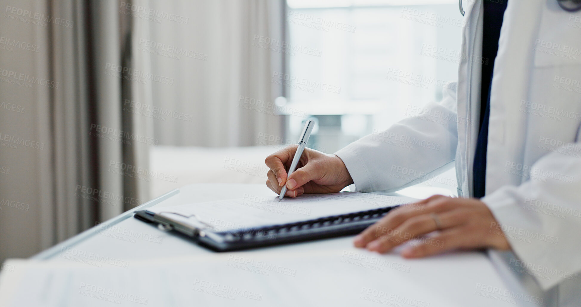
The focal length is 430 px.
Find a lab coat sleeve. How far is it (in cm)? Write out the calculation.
Pixel: (405, 148)
Edge pixels: (353, 179), (457, 119)
Apparent size = √((457 − 353)² + (179 − 119)²) = 120 px
Physical size ≈ 18.9 cm
Depth = focal length × physical size ÷ apparent size = 430 × 18.9 ÷ 120 = 67.7 cm
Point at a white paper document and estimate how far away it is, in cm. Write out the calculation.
Pixel: (276, 210)
Edge pixels: (151, 210), (416, 201)
Apparent size = √((416 − 151)² + (210 − 201)²) = 265 px
Physical size ≈ 29.6 cm
Depth = focal length × physical size ÷ apparent size = 430 × 29.6 ÷ 265 = 48.0 cm
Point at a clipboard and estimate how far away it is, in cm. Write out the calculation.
Pixel: (268, 230)
Edge pixels: (138, 219), (396, 205)
Apparent size = √((396 − 138)² + (219 − 205)²) = 258 px
Physical size ≈ 24.0 cm
Depth = focal length × physical size ÷ apparent size = 430 × 24.0 ÷ 258 = 40.0 cm
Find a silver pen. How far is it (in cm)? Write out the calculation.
Pixel: (298, 152)
Edge pixels: (279, 201), (311, 120)
Apparent size = √((311 − 279)² + (201 − 120)²) = 87 px
Physical size ≈ 12.4 cm
Depth = focal length × physical size ÷ apparent size = 430 × 12.4 ÷ 87 = 61.3 cm
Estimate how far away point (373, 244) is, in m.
0.38
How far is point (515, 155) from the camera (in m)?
0.51
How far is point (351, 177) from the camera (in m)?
0.64
